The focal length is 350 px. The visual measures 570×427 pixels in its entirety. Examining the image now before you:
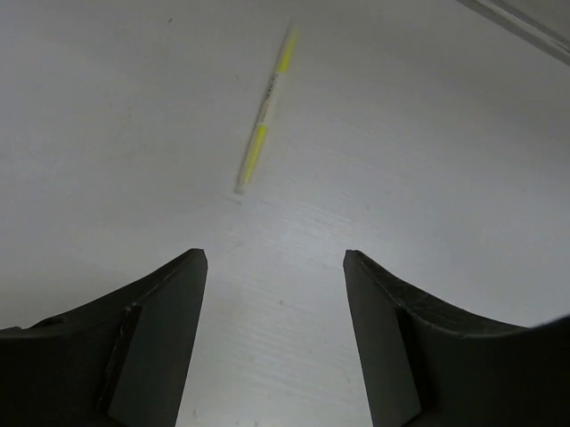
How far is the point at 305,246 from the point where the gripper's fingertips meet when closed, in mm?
114

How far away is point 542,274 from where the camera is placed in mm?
316

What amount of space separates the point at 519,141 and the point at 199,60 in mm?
298

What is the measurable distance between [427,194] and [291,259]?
0.430ft

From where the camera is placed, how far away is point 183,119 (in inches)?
9.84

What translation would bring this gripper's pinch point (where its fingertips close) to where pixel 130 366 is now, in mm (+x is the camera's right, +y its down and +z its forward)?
(-31, 18, -69)

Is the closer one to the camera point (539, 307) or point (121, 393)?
point (121, 393)

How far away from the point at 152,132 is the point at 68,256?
99 mm

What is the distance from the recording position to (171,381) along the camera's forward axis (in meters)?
0.107

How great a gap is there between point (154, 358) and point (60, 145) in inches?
7.68

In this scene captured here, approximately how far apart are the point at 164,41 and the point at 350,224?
195 mm

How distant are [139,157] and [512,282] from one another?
0.325 meters

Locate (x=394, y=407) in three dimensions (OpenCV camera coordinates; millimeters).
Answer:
(26, 46, 83)

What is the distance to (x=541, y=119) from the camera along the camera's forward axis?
1.110 feet

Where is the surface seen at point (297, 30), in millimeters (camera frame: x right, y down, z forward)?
(8, -153, 282)

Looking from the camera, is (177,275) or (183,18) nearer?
(177,275)

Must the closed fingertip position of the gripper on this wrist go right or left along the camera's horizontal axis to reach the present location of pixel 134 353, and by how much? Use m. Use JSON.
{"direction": "left", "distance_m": 0.030}

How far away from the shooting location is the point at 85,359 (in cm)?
6.3

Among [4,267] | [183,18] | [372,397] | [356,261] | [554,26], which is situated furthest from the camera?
[554,26]

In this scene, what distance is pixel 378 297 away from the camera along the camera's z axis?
9.6 cm

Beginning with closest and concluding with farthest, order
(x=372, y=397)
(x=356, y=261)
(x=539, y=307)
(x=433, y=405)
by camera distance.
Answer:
(x=433, y=405), (x=372, y=397), (x=356, y=261), (x=539, y=307)

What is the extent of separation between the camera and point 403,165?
0.292 m

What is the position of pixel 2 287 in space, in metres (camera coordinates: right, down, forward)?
(-0.173, 0.042, 0.209)

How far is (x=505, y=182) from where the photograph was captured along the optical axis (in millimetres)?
318

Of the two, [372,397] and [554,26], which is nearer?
[372,397]

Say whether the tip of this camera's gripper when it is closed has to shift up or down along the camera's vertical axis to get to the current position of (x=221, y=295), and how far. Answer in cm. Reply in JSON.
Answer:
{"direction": "down", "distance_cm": 3.8}

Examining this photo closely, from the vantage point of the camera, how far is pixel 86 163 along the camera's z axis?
230 mm
